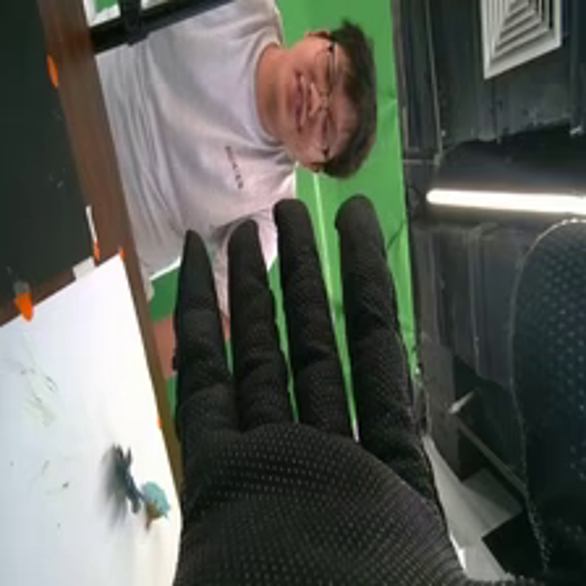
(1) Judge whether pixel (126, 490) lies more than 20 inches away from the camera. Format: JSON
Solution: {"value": false}
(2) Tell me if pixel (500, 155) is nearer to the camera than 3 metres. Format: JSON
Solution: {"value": true}
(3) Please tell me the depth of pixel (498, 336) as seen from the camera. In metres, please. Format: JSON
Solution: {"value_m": 1.984}
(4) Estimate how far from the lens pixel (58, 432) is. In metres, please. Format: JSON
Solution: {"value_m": 0.227}
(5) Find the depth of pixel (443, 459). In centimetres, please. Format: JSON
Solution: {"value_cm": 334.2}
